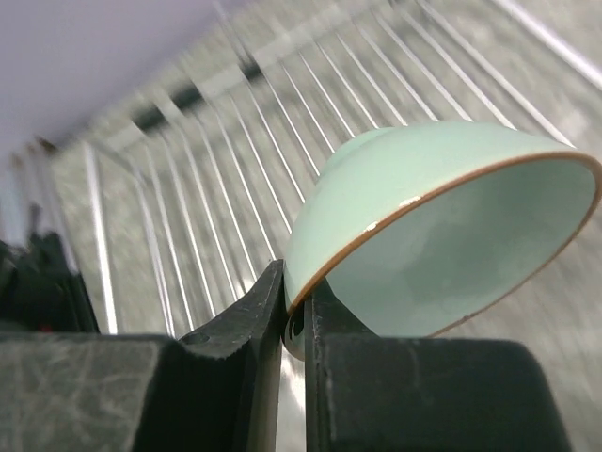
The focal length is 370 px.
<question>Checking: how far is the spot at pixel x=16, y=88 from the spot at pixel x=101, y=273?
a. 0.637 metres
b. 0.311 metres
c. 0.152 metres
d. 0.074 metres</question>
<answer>b</answer>
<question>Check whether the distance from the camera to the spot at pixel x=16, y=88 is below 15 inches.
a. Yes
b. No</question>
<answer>b</answer>
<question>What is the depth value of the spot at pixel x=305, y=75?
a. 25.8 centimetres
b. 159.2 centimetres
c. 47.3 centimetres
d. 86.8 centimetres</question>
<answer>c</answer>
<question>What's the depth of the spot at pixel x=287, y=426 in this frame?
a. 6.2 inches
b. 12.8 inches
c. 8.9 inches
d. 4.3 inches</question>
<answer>d</answer>
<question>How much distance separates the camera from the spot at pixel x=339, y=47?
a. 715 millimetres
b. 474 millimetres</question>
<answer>b</answer>
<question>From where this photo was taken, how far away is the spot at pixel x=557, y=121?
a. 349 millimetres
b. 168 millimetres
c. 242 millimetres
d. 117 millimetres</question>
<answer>a</answer>
